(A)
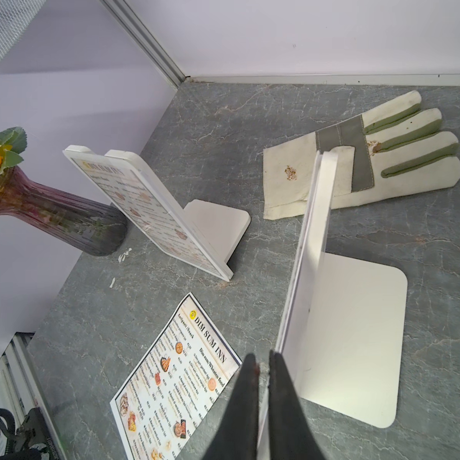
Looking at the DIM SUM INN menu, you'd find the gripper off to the right in this shot.
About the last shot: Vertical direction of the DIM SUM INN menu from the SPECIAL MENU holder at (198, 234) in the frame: down
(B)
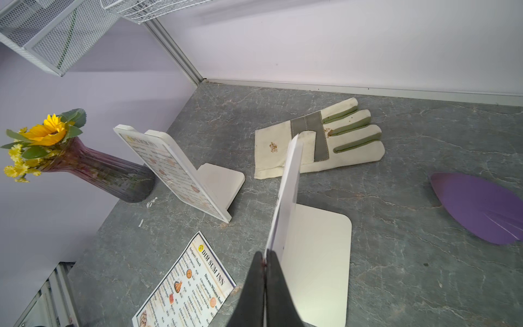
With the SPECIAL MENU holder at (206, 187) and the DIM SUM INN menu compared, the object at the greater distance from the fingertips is the DIM SUM INN menu.
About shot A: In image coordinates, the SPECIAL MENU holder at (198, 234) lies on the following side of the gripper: left.
